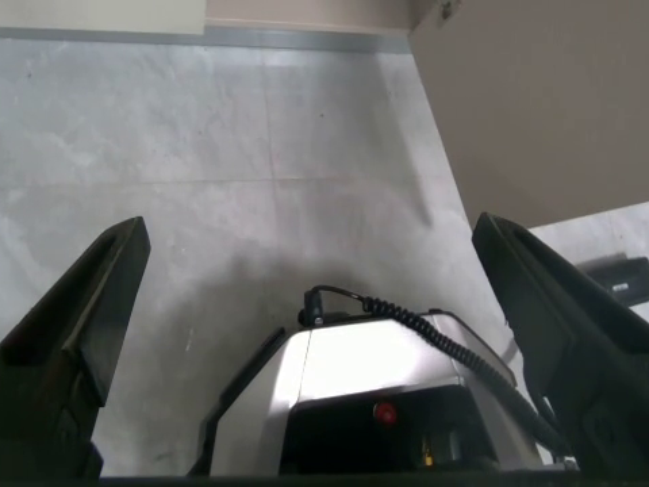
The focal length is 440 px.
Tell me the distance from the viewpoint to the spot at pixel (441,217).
93.9 cm
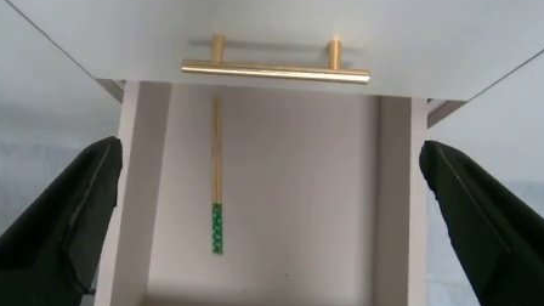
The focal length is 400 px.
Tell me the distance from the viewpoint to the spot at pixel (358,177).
58.3 cm
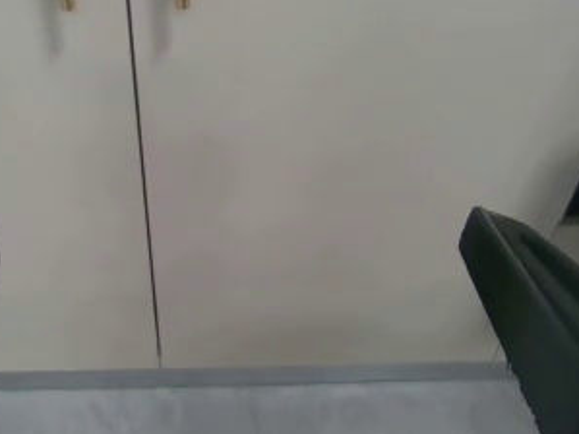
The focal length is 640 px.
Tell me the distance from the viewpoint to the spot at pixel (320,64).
51.8 cm
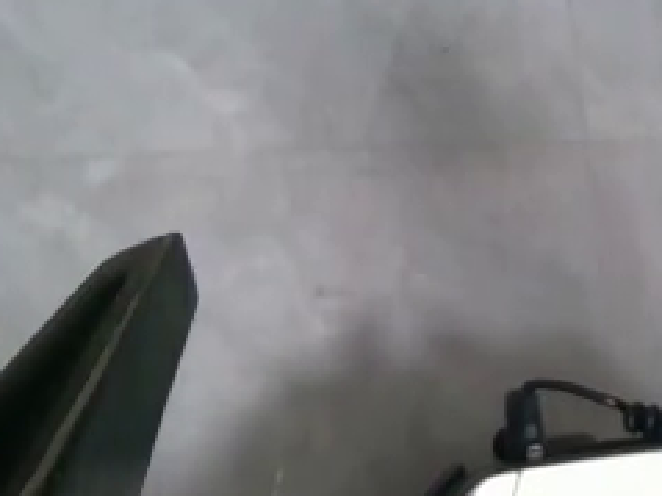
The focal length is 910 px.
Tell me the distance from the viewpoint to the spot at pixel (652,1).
89.7 cm
